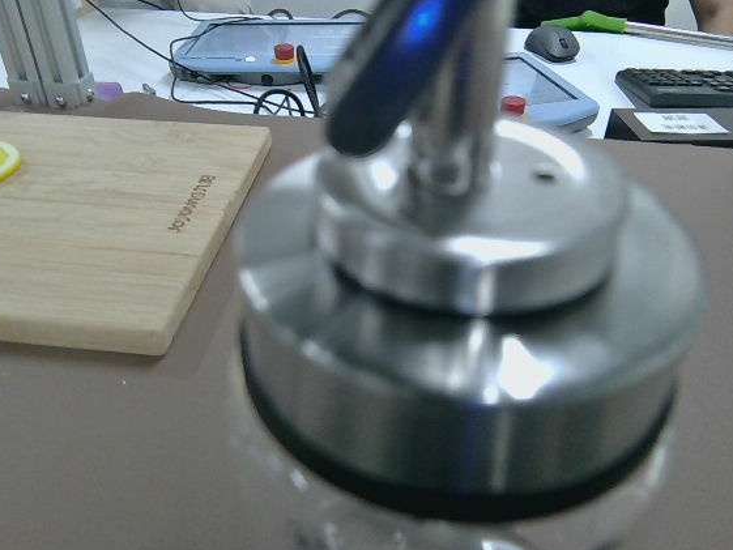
(1) How much further from the camera does the surface at 160,230 appear to be than the cap @ 465,311 (m)? Answer in JSON.
Solution: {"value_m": 0.233}
(2) The surface at 569,358 and the surface at 230,379: which of them is farther from the lens? Answer in JSON.
Solution: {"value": "surface at 230,379"}
(3) Assess if the surface at 584,367 is at a larger distance from the camera than the surface at 3,482. Answer in JSON.
Solution: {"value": false}
(4) Checking: how far is the surface at 520,440 from the cap @ 465,311 (m)? Answer in JSON.
Solution: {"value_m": 0.031}
(5) How far into the scene is the surface at 521,447, counting from the camera (m)? Answer in JSON.
Solution: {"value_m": 0.135}
(6) How far does the camera sit from the surface at 520,440 (m)? Answer in JSON.
Solution: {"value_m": 0.134}
(7) Between the surface at 584,367 and the surface at 230,379, how far is it (m)? Answer in JSON.
Solution: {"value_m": 0.196}
